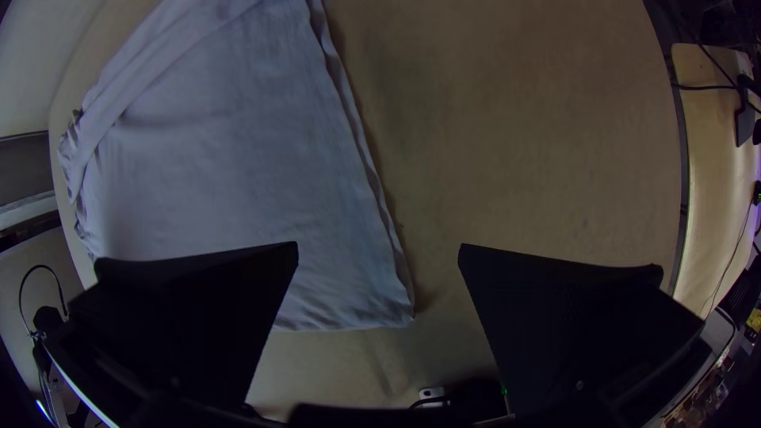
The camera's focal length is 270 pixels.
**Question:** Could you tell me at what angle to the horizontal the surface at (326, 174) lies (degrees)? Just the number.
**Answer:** 1

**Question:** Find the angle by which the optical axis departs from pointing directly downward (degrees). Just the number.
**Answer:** 19

